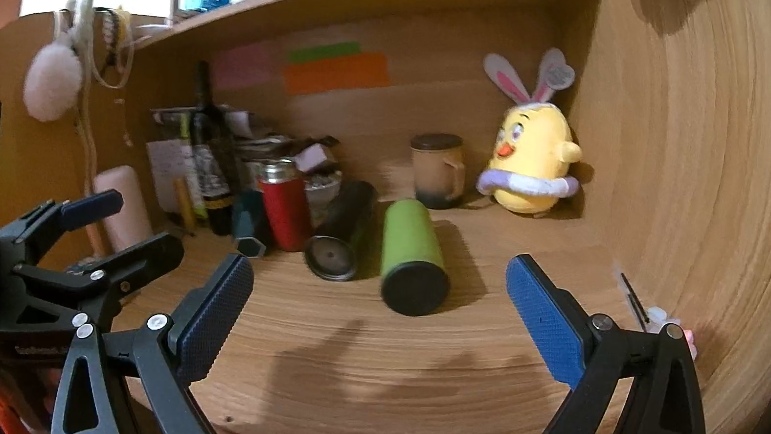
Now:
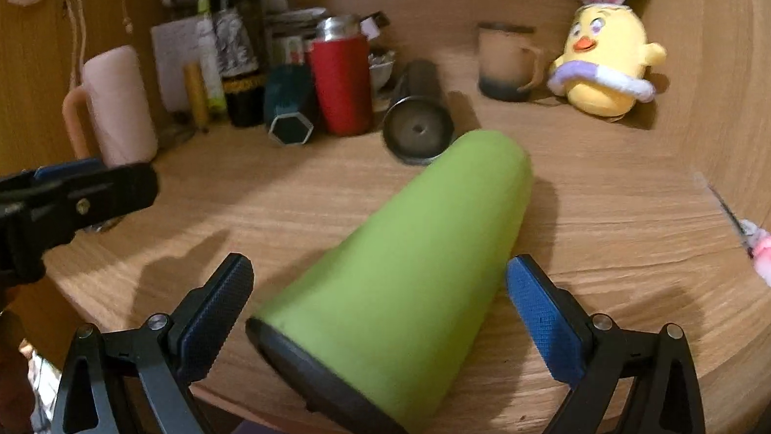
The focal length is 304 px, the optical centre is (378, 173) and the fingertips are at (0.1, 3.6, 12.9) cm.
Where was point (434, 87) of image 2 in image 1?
[353, 217]
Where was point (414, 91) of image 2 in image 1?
[329, 227]
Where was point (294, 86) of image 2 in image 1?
[251, 211]
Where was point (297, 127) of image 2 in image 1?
[253, 246]
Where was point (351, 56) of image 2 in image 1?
[290, 193]
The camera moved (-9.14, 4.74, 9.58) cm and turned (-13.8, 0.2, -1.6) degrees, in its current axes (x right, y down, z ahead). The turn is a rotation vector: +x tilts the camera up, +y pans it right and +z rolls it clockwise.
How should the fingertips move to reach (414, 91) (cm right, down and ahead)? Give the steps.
Match in image 1: (329, 227)
Lens distortion: small
Corrected for the turn = (329, 227) rotated by (13.8, -0.2, 1.6) degrees = (328, 152)
Disparity in x = 328 - 414 = -86 px
Pixels from centre = 328 - 378 = -50 px
Depth = (focal length · move right - pixels from centre · move ahead) / disparity = (304 · (-9.14) - (-50) · 9.58) / (-86) = (-2778.56 - (-479)) / (-86) = -2299.56 / (-86) = 26.7 cm
Right of the camera ≈ 3.3 cm
Down from the camera ≈ -7.5 cm
Offset = (right, down, depth) - fingertips = (3.3, -7.5, 26.7) - (0.1, 3.6, 12.9) = (3.2, -11.1, 13.8) cm
Between the fingers? no
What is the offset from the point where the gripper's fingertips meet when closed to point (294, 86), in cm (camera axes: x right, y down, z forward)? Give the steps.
Match in image 1: (251, 211)
Lens distortion: too large to triangulate
Depth ≈ 30.8 cm
Right of the camera ≈ -9.0 cm
Down from the camera ≈ -9.3 cm
Offset = (right, down, depth) - fingertips = (-9.0, -9.3, 30.8) - (0.1, 3.6, 12.9) = (-9.1, -12.9, 17.9) cm
Between the fingers? no
